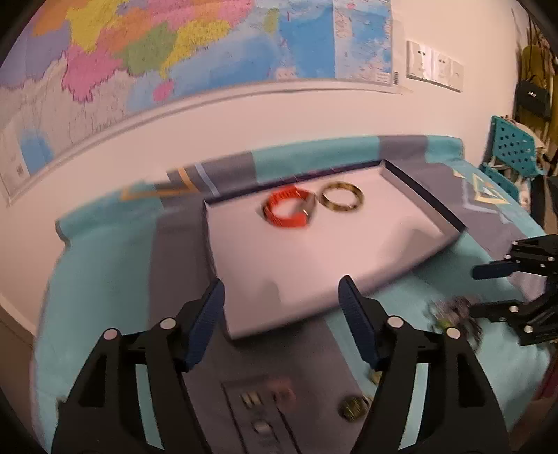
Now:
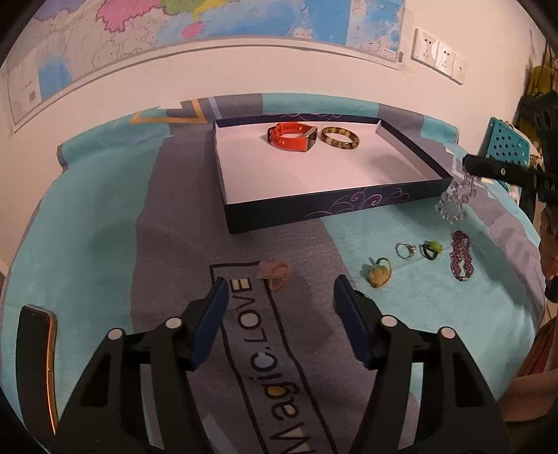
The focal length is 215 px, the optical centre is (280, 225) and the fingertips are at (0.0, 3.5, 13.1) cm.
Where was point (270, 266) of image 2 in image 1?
[277, 380]
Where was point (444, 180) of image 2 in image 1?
[461, 232]
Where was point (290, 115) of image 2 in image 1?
[285, 180]
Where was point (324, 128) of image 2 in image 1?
[323, 186]
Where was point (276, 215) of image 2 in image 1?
[280, 321]
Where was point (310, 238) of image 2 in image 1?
[315, 344]
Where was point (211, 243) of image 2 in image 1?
[220, 359]
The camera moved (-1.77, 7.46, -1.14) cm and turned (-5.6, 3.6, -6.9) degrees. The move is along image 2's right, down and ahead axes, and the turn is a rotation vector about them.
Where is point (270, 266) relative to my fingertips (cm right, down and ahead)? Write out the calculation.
In image 1: (277, 380)
Lens distortion: too large to triangulate
Estimated depth: about 15.7 cm
Right of the camera = (x - centre x) * depth / focal length = (270 - 280) * 15.7 / 215 = -0.7 cm
Down from the camera = (y - centre y) * depth / focal length = (266 - 225) * 15.7 / 215 = 3.0 cm
From the fingertips = (right, down, depth) - fingertips = (-0.7, 3.0, 15.7) - (0.0, 3.5, 13.1) = (-0.7, -0.5, 2.6) cm
Between the fingers? no
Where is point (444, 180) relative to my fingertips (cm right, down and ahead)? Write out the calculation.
In image 1: (461, 232)
Lens distortion: too large to triangulate
Estimated depth: about 21.5 cm
Right of the camera: about 21.4 cm
Down from the camera: about -5.9 cm
From the fingertips = (right, down, depth) - fingertips = (21.4, -5.9, 21.5) - (0.0, 3.5, 13.1) = (21.4, -9.4, 8.4) cm
Between the fingers? no
